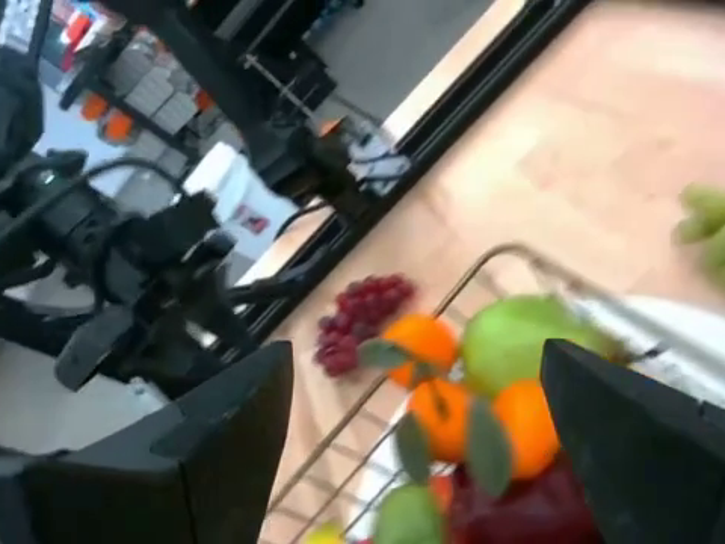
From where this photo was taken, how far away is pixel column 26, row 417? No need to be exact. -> 3.99 m
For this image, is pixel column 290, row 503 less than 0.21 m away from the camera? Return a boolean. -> false
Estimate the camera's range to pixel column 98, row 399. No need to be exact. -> 3.31 m
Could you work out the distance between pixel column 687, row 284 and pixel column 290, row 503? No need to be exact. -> 0.40 m
